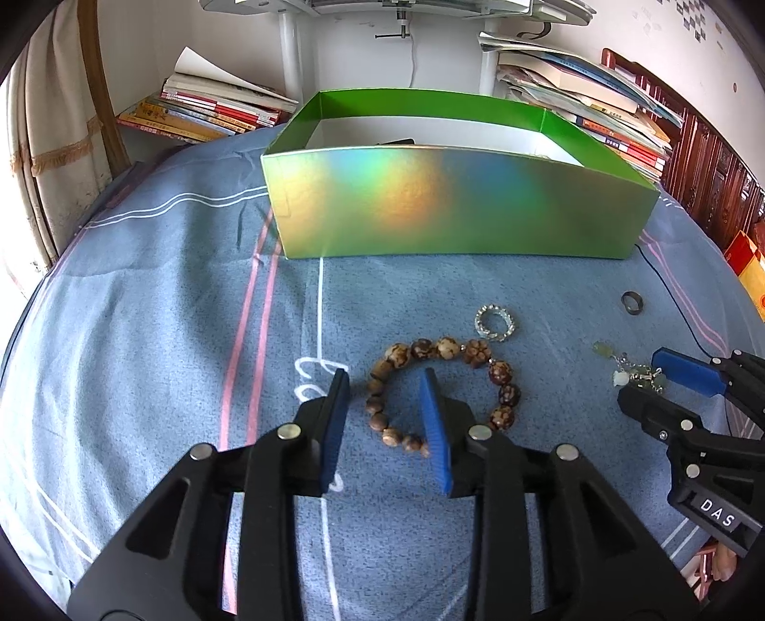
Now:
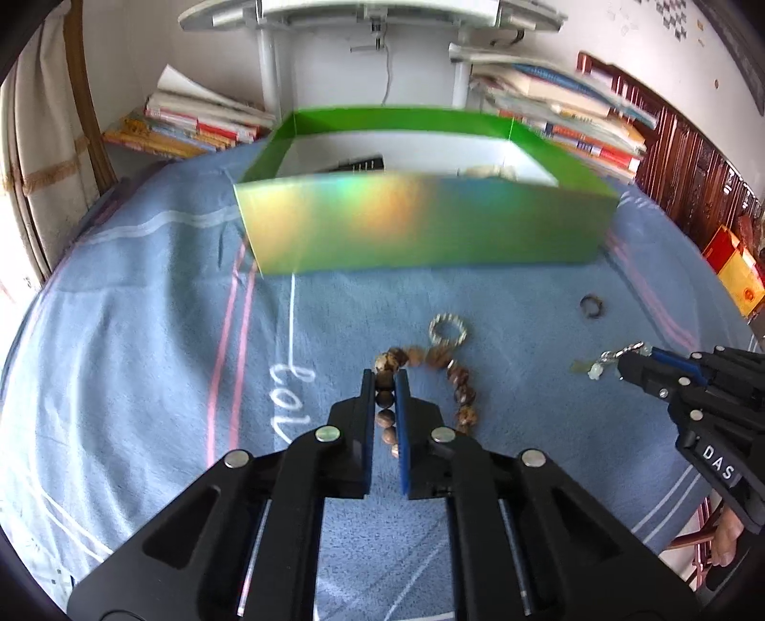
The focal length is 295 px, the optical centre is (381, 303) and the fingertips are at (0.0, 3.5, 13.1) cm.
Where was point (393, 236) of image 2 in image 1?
[429, 219]
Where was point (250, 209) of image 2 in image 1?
[277, 181]
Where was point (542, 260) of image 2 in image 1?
[581, 253]
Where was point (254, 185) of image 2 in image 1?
[280, 156]
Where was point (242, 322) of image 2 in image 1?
[263, 308]
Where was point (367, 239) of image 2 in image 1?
[402, 220]
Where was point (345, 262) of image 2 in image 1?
[379, 247]
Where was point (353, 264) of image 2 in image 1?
[388, 249]
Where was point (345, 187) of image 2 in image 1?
[378, 159]
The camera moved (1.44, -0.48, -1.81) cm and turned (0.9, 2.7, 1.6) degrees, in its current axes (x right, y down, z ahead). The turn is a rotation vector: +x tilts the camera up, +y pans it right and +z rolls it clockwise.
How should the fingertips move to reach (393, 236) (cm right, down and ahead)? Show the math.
Same point in image 1: (429, 219)
Lens distortion: too large to triangulate
Depth ≈ 18.1 cm
Right of the camera = (x - centre x) × depth / focal length = (393 - 381) × 18.1 / 295 = 0.7 cm
Down from the camera = (y - centre y) × depth / focal length = (236 - 303) × 18.1 / 295 = -4.1 cm
From the fingertips = (right, down, depth) - fingertips = (0.7, -4.1, 18.1) - (0.0, 3.5, 13.1) = (0.7, -7.6, 5.0) cm
Between the fingers? no
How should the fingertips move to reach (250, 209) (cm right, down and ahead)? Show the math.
Same point in image 1: (277, 181)
Lens distortion: large, but it has little effect on this depth
Corrected for the turn = (277, 181) rotated by (-0.9, -2.7, -1.6) degrees = (258, 187)
Parallax in y = 187 - 209 = -22 px
Pixels from centre = 187 - 303 = -116 px
Depth = (focal length × move down - pixels from centre × move ahead) / parallax = (295 × (-0.48) - (-116) × (-1.81)) / (-22) = (-141.6 - 209.96) / (-22) = -351.56 / (-22) = 16.0 cm
Right of the camera ≈ -8.0 cm
Down from the camera ≈ -5.7 cm
From the fingertips = (right, down, depth) - fingertips = (-8.0, -5.7, 16.0) - (0.0, 3.5, 13.1) = (-8.0, -9.2, 2.9) cm
Between the fingers? no
